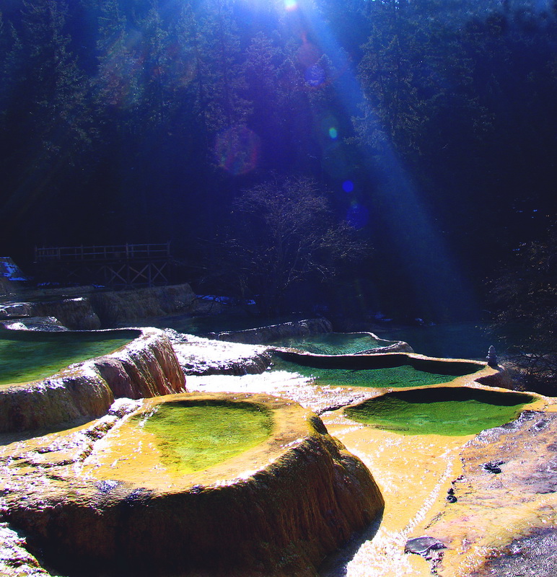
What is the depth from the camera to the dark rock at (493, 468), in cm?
653.5
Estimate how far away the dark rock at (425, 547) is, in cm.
477.7
